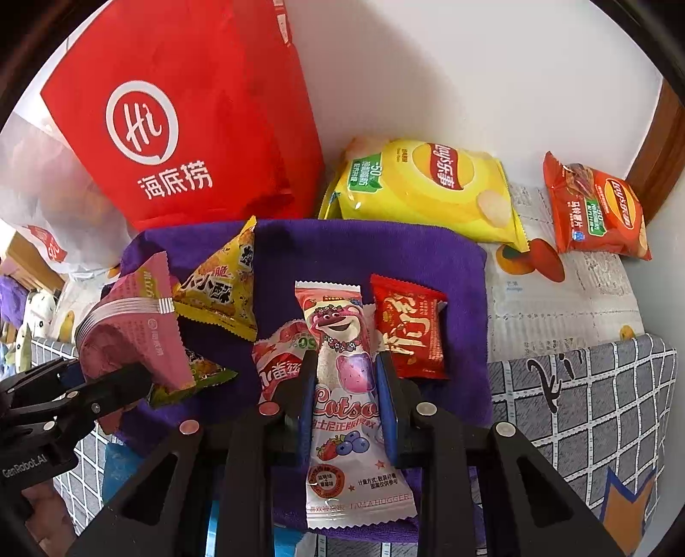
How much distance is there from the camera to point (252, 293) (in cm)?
19.0

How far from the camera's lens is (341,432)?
0.283 ft

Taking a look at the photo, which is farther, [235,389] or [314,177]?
[314,177]

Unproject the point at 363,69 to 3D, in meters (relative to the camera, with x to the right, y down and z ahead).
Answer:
(0.015, -0.204, 0.179)

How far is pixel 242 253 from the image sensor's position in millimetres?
178

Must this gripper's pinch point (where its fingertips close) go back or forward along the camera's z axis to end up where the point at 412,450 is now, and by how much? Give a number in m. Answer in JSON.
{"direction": "back", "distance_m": 0.064}

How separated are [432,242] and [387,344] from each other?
0.278 feet

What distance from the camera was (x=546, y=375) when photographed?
0.471 feet

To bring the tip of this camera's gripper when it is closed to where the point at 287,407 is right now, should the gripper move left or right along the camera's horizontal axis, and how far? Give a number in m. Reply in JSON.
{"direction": "left", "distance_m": 0.021}

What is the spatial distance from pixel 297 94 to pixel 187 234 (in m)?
0.17

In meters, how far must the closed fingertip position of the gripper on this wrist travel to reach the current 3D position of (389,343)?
0.03

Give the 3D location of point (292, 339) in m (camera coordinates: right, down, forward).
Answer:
(-0.034, 0.030, 0.159)

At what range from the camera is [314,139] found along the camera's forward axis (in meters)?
0.23

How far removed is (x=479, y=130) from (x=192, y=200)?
29.5 cm

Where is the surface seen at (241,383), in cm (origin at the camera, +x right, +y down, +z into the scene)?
(-7.7, 6.7, 17.2)

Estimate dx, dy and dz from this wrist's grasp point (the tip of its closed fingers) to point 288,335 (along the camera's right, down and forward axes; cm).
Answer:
(-3.8, -0.8, 3.4)

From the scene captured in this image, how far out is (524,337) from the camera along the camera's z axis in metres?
0.17

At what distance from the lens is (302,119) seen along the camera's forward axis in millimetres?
194

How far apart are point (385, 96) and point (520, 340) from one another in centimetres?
24.7

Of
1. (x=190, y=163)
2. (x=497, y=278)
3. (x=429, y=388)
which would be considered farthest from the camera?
(x=497, y=278)

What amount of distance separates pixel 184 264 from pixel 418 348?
235mm

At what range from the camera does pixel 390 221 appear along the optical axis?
19.3 cm

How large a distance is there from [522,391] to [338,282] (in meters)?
0.16

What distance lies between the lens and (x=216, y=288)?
0.17 meters

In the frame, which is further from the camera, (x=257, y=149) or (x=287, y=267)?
(x=287, y=267)

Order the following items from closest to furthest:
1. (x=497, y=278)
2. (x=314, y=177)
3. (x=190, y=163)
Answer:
(x=190, y=163), (x=497, y=278), (x=314, y=177)
